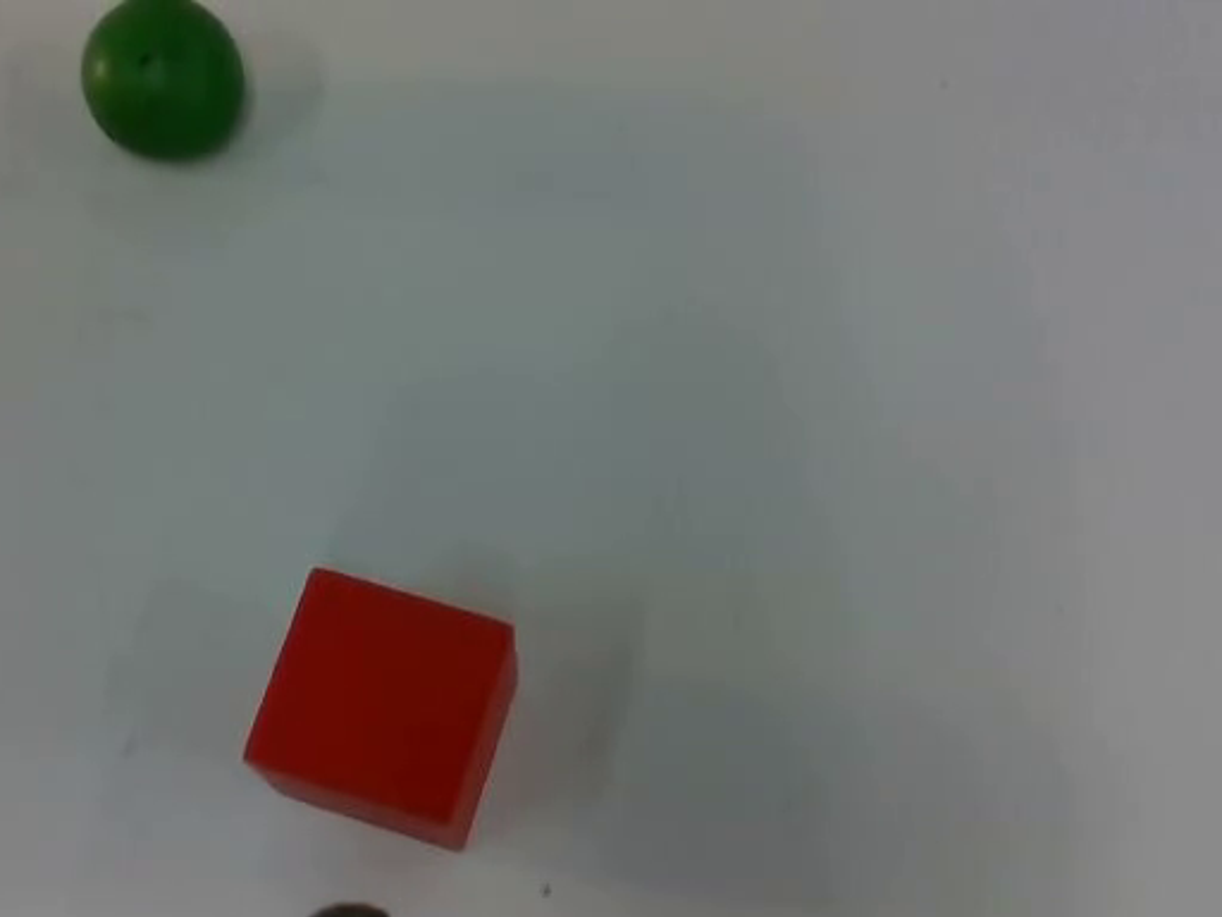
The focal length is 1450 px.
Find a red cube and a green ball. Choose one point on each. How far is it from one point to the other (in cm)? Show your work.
Red cube: at (383, 708), depth: about 32.5 cm
Green ball: at (161, 75), depth: about 40.5 cm
Offset in the image plane: about 18.2 cm
Depth offset = 40.5 - 32.5 = 8.0 cm
Total distance = sqrt(offset in the image plane^2 + depth offset^2) = sqrt(18.2^2 + 8.0^2) = 19.9 cm
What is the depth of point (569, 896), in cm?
35.9
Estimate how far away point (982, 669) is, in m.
0.371
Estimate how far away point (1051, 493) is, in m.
0.385
